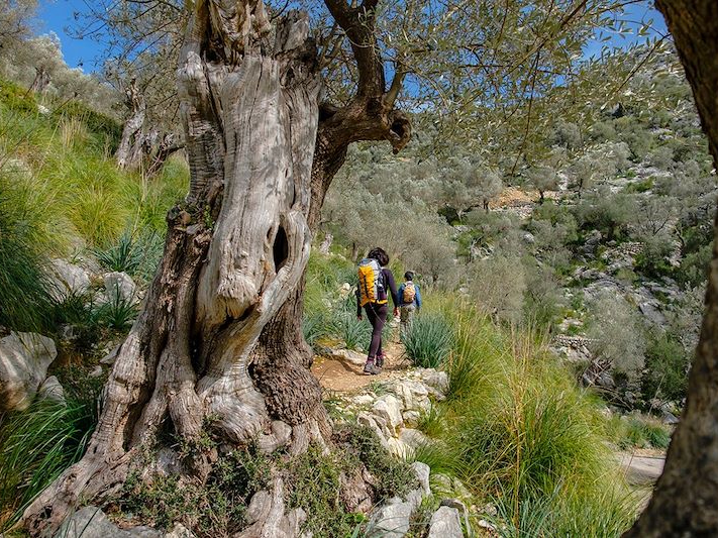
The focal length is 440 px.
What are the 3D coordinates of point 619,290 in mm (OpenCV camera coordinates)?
(18190, 1481, 30389)

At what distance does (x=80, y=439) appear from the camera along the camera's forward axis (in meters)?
2.98

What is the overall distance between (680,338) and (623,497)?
25.6 meters

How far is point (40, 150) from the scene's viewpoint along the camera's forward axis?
5.87 meters

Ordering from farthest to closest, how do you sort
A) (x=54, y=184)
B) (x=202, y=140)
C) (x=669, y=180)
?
(x=669, y=180) → (x=54, y=184) → (x=202, y=140)

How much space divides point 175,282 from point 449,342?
4666 millimetres

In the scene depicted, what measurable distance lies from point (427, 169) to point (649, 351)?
19.2 meters

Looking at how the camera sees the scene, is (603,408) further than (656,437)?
No

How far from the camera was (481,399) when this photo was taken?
5.37m

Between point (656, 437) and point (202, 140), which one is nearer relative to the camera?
point (202, 140)

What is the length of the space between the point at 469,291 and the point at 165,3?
9.68 meters

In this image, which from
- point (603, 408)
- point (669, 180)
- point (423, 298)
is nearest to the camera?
point (603, 408)

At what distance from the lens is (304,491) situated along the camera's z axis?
2.71 meters

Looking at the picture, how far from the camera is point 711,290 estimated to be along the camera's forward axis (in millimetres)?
969

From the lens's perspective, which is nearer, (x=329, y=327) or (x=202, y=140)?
(x=202, y=140)

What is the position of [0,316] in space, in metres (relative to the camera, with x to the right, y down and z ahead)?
(-2.58, 0.34, 3.29)

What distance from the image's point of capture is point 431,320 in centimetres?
714

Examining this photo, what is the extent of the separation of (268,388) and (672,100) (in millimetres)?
3468

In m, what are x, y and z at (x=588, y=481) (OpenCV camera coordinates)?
(2.08, 1.93, 3.96)

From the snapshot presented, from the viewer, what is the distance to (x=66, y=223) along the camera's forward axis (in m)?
5.18

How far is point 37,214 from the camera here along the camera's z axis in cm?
414

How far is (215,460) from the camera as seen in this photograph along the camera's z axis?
269 cm

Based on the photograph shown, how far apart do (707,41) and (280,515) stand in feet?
9.21
